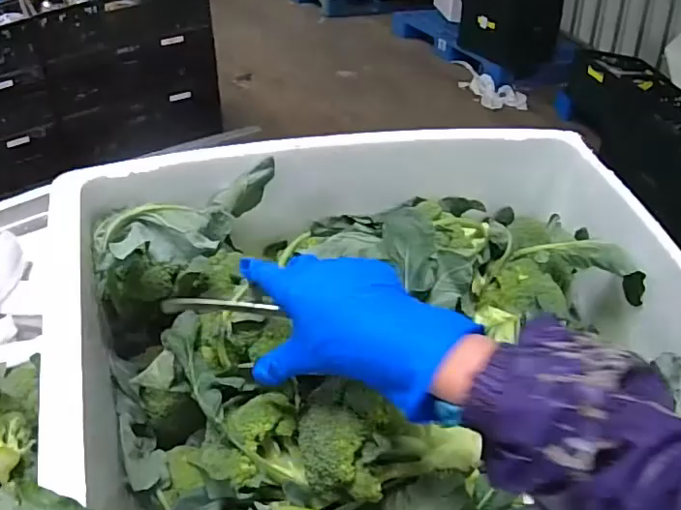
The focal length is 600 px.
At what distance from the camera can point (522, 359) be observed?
0.288m

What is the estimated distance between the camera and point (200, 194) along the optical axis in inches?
21.91

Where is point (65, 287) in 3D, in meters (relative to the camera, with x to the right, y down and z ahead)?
(-0.206, 0.021, 0.419)

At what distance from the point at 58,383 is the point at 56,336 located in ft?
0.149

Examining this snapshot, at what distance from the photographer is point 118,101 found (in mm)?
1933

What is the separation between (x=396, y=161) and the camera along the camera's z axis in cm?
63.3

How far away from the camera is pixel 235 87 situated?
117.36 inches

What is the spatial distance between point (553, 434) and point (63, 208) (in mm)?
427

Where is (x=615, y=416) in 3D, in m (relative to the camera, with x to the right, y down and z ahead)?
(0.134, 0.065, 0.256)

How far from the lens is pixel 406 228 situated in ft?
1.492

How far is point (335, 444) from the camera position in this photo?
1.290 feet

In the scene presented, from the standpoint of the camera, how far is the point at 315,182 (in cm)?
61.4

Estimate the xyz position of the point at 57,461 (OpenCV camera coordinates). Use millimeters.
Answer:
(-162, 119, 304)

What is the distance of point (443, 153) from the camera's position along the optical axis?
25.55 inches
